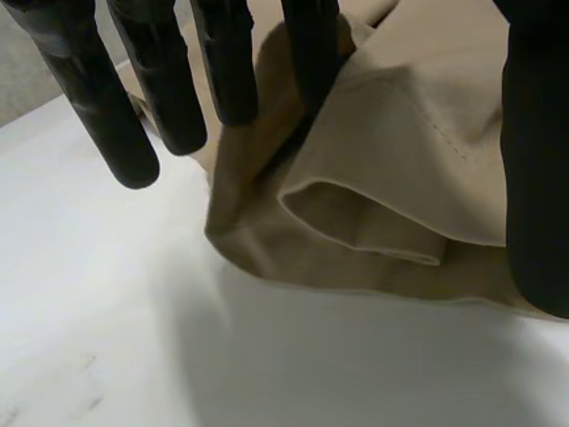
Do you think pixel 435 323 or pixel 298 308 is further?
pixel 298 308

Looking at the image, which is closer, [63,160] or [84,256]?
[84,256]

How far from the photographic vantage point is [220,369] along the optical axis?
0.170 m

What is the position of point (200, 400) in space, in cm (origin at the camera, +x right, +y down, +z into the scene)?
(-2.7, 6.0, 16.3)

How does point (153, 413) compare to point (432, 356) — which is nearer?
point (432, 356)

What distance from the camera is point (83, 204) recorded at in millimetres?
334

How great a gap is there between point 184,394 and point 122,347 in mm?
45

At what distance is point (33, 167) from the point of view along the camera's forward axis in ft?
1.481

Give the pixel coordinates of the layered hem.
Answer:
(379,197)

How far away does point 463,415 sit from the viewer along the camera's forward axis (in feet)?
0.409

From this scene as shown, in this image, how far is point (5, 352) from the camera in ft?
0.753

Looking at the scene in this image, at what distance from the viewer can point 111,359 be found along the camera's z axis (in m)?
0.197

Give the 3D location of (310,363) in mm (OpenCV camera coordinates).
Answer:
(8, 47, 158)

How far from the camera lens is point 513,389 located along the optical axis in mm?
125

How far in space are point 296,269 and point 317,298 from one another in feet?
0.056

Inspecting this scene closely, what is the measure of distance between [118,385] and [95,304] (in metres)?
0.060

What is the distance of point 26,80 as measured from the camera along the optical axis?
0.672m

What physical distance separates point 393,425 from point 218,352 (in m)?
0.070
